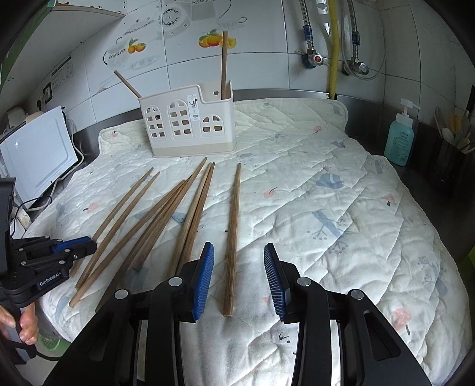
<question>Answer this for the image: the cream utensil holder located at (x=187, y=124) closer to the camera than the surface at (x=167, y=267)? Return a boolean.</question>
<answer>false</answer>
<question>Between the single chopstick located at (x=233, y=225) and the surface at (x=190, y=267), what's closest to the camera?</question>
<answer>The single chopstick located at (x=233, y=225) and the surface at (x=190, y=267) differ in depth, and the closer of them is the surface at (x=190, y=267).</answer>
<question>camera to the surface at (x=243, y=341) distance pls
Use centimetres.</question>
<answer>Along the camera's viewing axis, the surface at (x=243, y=341) is 10.2 cm out.</answer>
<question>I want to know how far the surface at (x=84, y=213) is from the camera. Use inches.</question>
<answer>From where the picture was taken, the surface at (x=84, y=213) is about 9.3 in away.</answer>
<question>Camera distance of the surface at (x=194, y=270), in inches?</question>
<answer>Looking through the camera, the surface at (x=194, y=270) is about 3.5 in away.</answer>
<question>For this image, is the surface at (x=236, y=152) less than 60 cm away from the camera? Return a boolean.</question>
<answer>true</answer>
